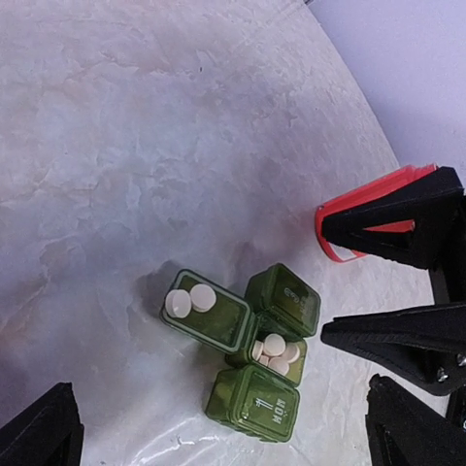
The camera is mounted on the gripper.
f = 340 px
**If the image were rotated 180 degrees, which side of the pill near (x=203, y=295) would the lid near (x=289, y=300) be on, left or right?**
left

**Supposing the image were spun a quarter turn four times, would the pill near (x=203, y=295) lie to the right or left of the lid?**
left

